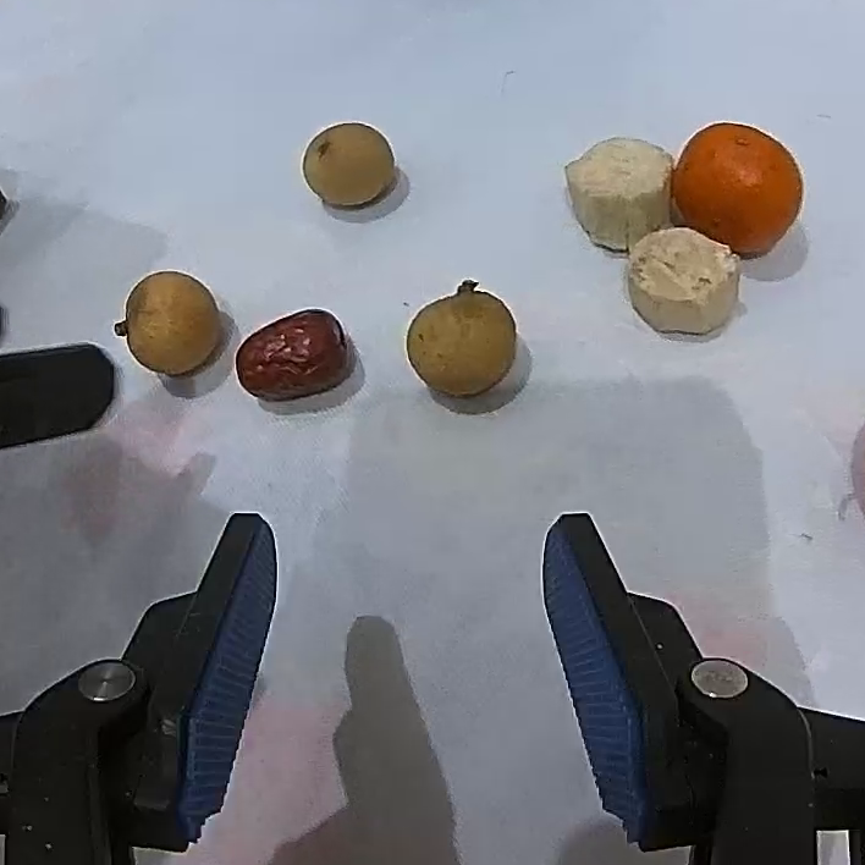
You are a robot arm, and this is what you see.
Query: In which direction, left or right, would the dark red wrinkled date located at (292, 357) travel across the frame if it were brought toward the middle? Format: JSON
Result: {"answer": "right"}
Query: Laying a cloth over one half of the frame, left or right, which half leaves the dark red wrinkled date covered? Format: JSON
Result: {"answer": "left"}
